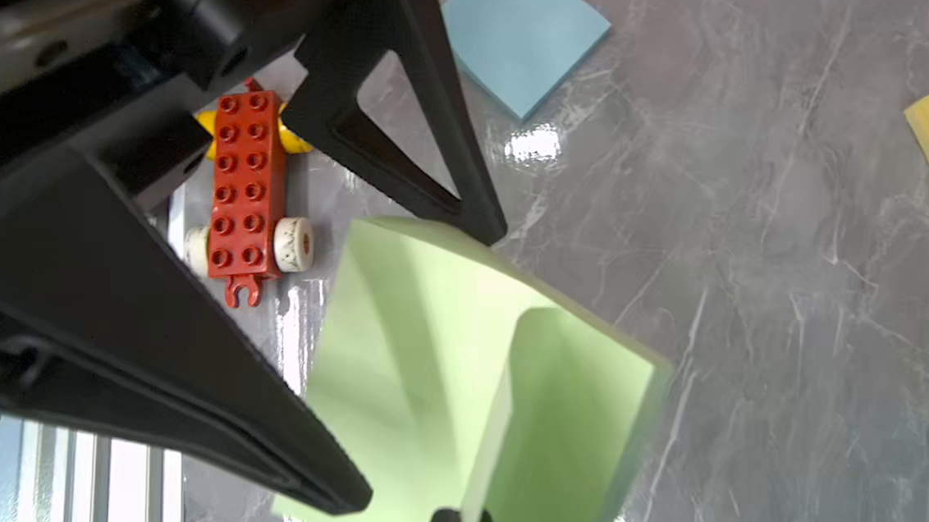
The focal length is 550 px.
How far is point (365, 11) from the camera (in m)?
0.14
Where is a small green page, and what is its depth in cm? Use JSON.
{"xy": [454, 386], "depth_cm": 12.5}
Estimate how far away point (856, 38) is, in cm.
31.4
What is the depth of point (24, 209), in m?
0.07
